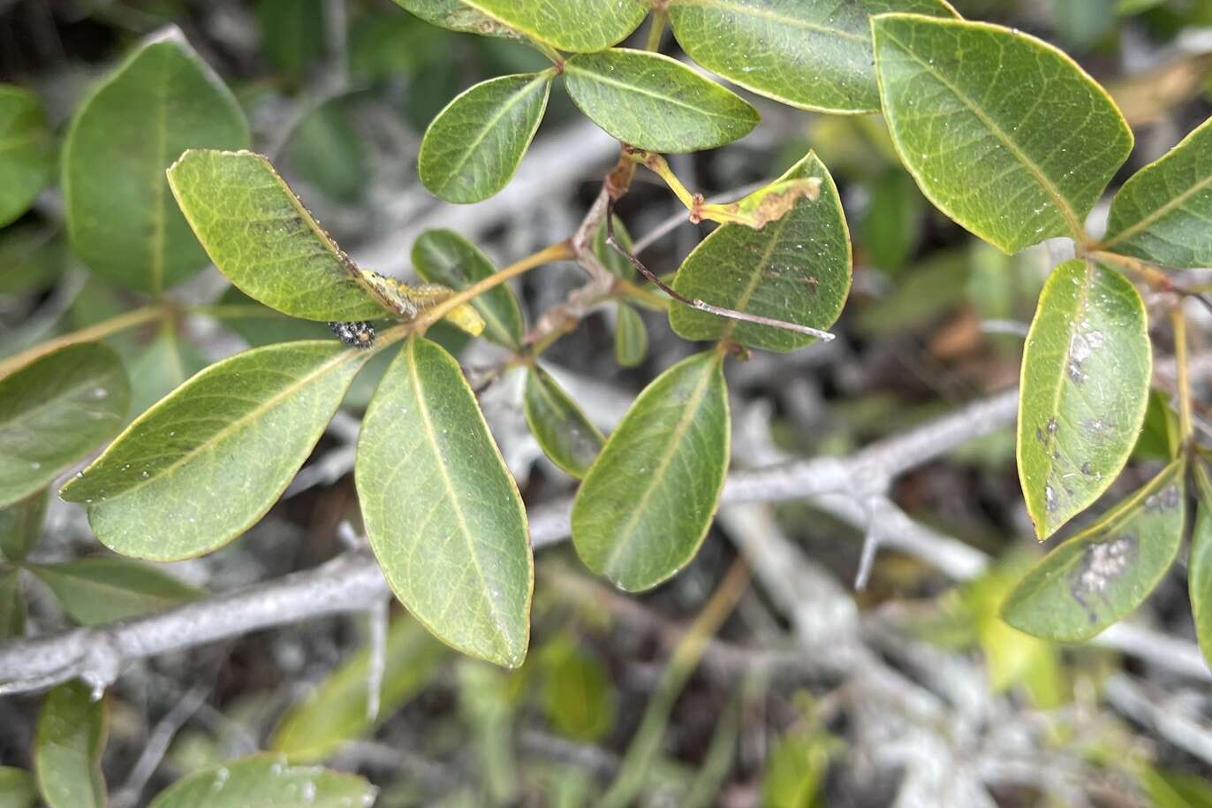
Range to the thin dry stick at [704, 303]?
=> The distance from the camera to the thin dry stick at [704, 303] comes out to 17.6cm.
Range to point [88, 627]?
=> The distance from the camera to point [88, 627] comes out to 21.3cm.
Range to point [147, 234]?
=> The distance from the camera to point [147, 234] comes out to 23.2cm.
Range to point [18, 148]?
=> The distance from the camera to point [18, 148] comes out to 23.0cm.
